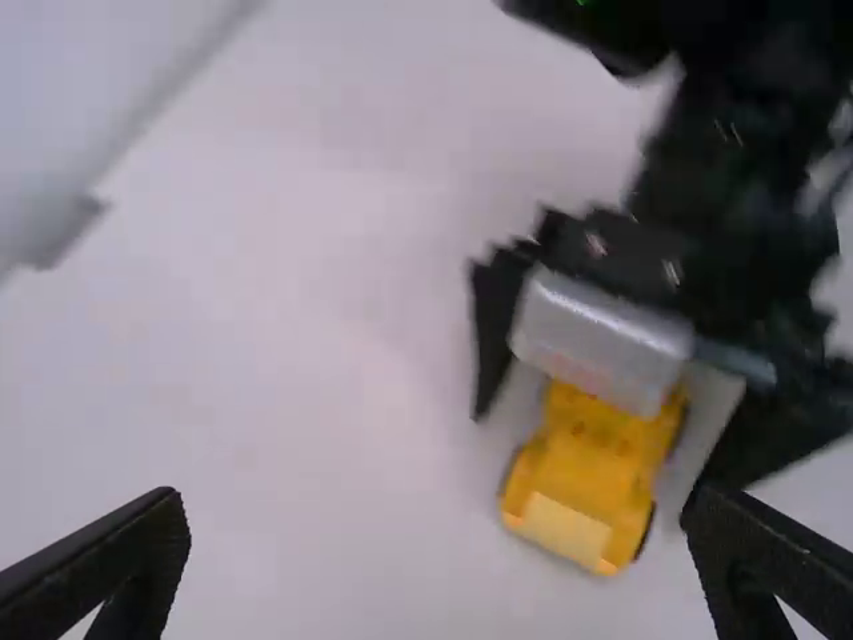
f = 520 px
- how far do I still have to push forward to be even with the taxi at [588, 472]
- about 0.094 meters
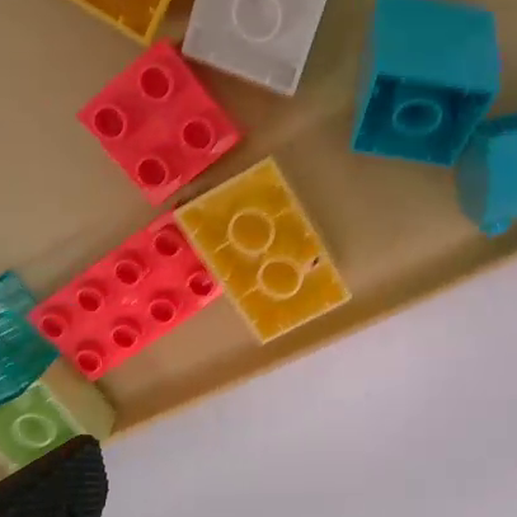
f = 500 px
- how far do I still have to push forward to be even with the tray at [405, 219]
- about 0.087 meters
